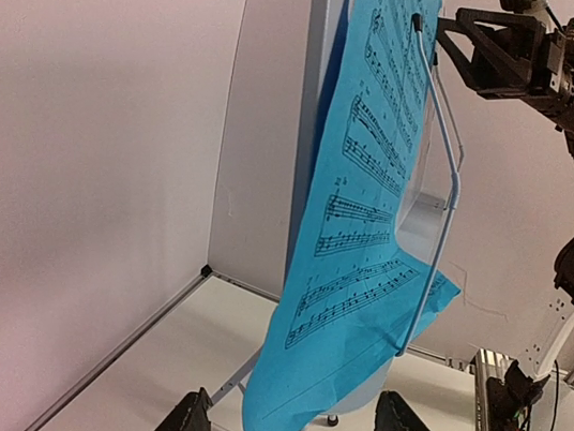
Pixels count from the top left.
1. Does the spot at pixel x=496, y=256 fall at a range of less than 0.4 m from the camera?
No
2. Does the spot at pixel x=102, y=113 fall at a range of less than 0.9 m from the camera?
Yes
3. Does the spot at pixel x=486, y=159 fall at a range of less than 1 m from the camera?
Yes
4. Does the spot at pixel x=129, y=352 fall at a range of less than 1.3 m from the camera?
Yes
